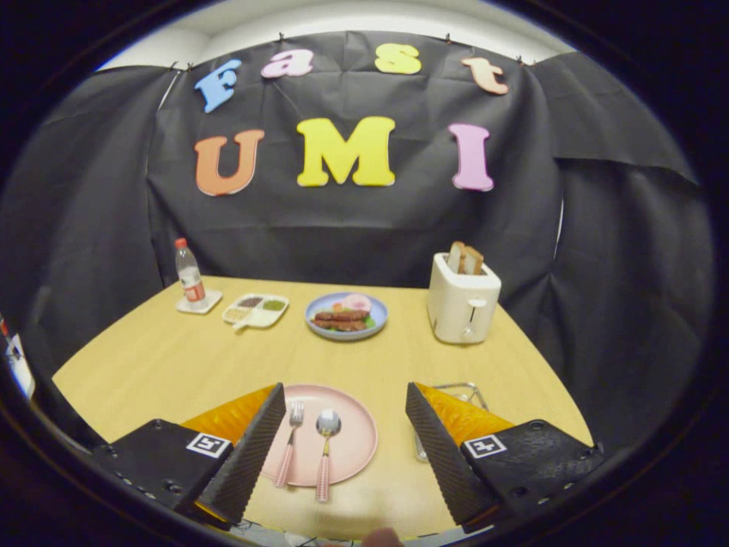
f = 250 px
Prompt: How long would a straight line from point <509, 374> to point <153, 203> be (centimetres)? A rough figure will do.
Response: 140

Prompt: how far away is point <503, 286> from the pale wooden desk @ <175, 357>
Answer in centimetres. A rough figure will do.
Response: 107

Prompt: Can you tell how far the pale wooden desk @ <175, 357> is from the camera (centimetres)? A rough figure will do.
Response: 37

Prompt: Quick sanity check: point <509, 374> more than 18 cm out from the camera? True or false?
Response: true

Prompt: Given point <474, 436> and point <304, 374>, return the one farther from the camera.
Response: point <304, 374>

